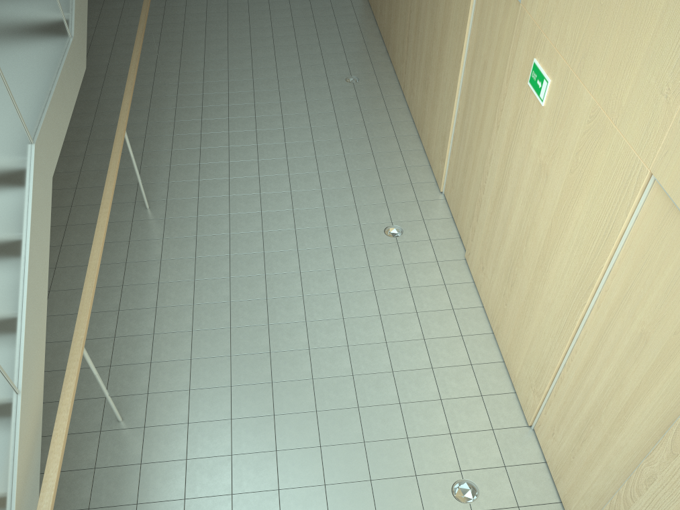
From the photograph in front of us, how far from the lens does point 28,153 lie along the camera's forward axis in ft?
12.3

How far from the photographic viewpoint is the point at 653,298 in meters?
2.76

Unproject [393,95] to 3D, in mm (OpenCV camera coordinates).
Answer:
(671, -1919, 8125)

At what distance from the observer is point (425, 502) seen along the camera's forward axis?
3588 millimetres

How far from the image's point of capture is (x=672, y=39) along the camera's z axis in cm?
274

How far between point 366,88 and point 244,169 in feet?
7.64

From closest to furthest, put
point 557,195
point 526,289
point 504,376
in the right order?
point 557,195 < point 526,289 < point 504,376

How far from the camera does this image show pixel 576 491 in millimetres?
3381

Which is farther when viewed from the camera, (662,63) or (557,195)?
(557,195)

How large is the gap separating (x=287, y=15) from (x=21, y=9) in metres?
6.44

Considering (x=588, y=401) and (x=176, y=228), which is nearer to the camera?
(x=588, y=401)

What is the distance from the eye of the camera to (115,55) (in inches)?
355

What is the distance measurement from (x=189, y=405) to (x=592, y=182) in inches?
121

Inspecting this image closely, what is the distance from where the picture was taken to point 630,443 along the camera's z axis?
2855 mm

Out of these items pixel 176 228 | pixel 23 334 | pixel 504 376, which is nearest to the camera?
pixel 23 334

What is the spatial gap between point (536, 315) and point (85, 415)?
133 inches

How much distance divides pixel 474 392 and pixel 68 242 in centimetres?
412

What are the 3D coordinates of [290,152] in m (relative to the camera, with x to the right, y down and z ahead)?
(-0.56, -1.10, 7.07)

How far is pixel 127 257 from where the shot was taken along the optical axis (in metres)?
5.63

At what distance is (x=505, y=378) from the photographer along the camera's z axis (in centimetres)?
446

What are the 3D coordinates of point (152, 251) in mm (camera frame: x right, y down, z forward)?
(-1790, -22, 5694)

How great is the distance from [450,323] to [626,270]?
206 cm

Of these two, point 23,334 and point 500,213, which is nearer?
point 23,334
